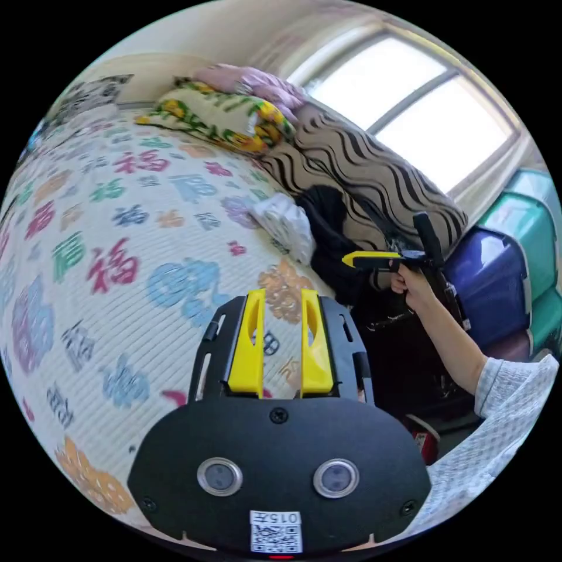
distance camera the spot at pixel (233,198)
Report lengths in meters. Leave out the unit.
0.454
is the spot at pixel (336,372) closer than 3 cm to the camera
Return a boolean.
false
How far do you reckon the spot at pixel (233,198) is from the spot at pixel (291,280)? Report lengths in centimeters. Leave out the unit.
31.4
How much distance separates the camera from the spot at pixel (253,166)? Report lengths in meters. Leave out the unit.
0.698
